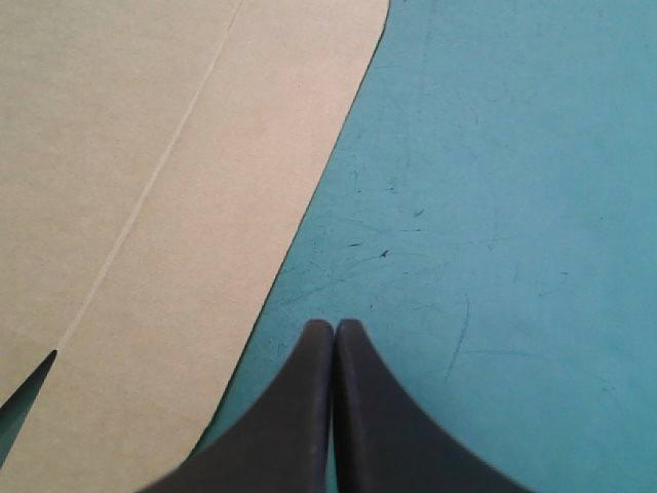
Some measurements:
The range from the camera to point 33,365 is 0.282 metres.
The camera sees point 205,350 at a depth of 0.287 metres.
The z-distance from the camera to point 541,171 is 0.309 metres.
